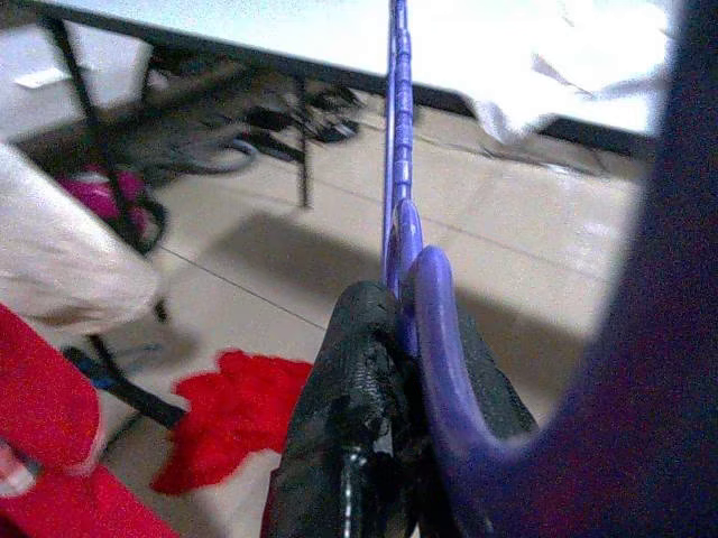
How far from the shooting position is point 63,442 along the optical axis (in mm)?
330

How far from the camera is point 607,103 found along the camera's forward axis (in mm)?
308

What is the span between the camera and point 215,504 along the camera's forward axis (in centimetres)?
77.2

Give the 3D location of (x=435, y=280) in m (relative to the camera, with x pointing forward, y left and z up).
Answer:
(0.071, -0.011, -0.002)

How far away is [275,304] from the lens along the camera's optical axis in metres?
1.086

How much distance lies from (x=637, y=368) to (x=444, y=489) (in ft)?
0.097

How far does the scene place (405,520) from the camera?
61 millimetres

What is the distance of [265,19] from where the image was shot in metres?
0.469

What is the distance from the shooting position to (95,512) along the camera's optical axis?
383 millimetres

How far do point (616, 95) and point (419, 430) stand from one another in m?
0.339

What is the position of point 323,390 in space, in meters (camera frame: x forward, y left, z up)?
(0.063, 0.005, -0.017)

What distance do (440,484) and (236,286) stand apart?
111.9 centimetres

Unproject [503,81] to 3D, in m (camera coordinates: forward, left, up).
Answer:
(0.310, -0.096, 0.127)

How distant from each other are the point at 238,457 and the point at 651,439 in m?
0.868

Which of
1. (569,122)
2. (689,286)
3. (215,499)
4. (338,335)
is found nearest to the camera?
(689,286)

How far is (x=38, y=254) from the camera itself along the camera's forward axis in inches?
19.14

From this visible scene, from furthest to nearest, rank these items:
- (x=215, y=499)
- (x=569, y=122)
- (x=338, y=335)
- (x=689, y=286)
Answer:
(x=215, y=499) → (x=569, y=122) → (x=338, y=335) → (x=689, y=286)

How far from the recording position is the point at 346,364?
65mm

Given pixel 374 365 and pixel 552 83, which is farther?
pixel 552 83

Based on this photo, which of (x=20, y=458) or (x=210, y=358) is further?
(x=210, y=358)

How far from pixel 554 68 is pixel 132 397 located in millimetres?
915

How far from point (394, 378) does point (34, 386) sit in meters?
0.356
